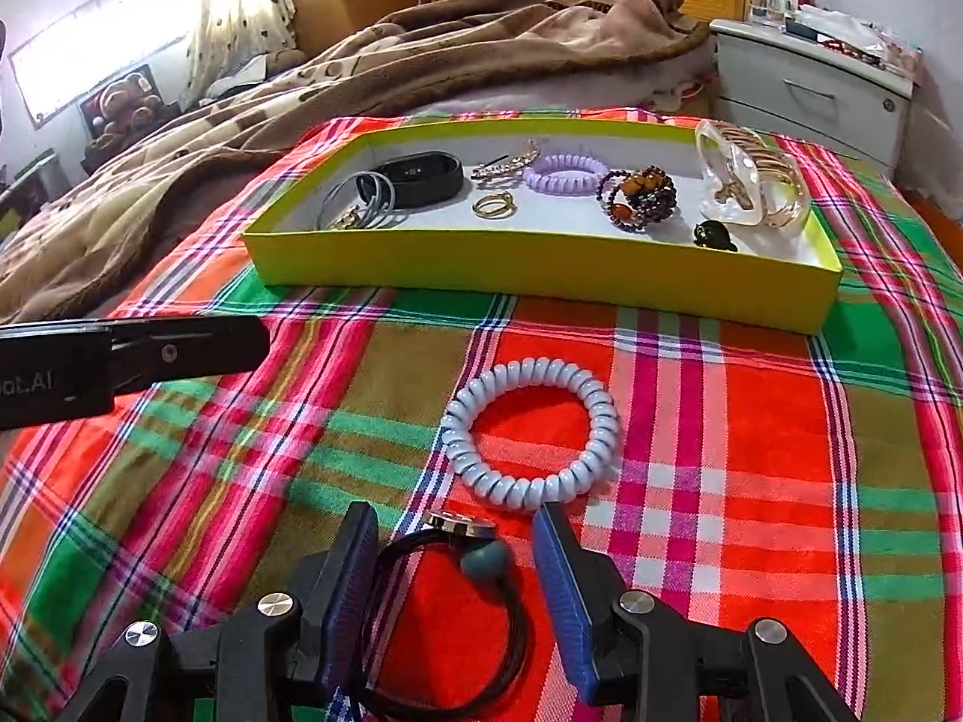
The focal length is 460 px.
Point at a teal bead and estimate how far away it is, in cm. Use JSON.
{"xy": [482, 564], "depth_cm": 11.1}
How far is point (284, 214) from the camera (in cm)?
23.9
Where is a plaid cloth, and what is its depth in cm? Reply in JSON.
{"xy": [827, 453], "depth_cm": 11.5}
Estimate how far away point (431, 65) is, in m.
0.523
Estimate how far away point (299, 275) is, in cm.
21.8
